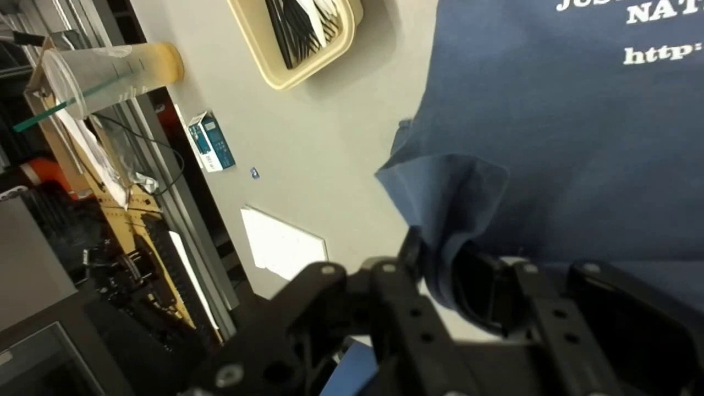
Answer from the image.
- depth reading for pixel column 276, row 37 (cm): 43
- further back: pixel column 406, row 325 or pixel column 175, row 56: pixel column 175, row 56
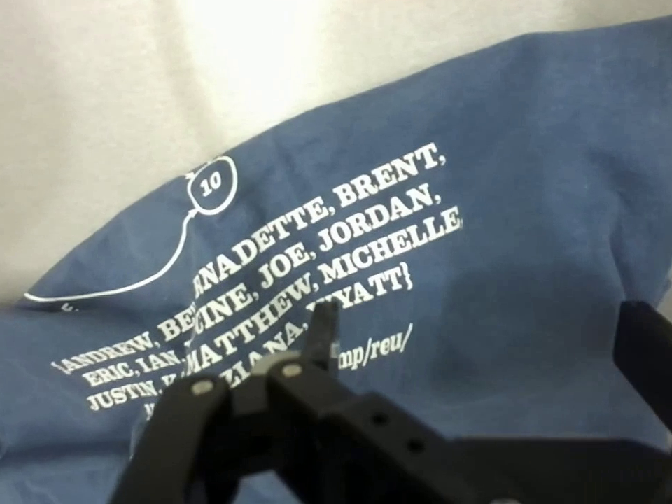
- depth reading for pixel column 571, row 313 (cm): 20
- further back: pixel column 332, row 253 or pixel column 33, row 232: pixel column 33, row 232
